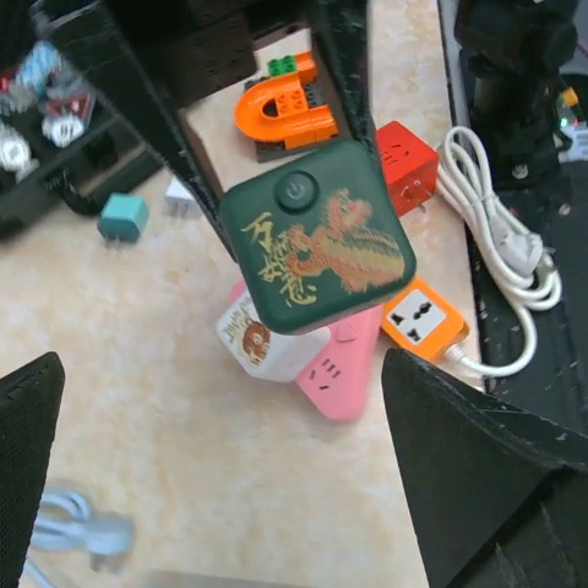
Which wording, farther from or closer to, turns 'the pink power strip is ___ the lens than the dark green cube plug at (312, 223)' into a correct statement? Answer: Farther from.
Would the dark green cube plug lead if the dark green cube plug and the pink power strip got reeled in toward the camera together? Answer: Yes.
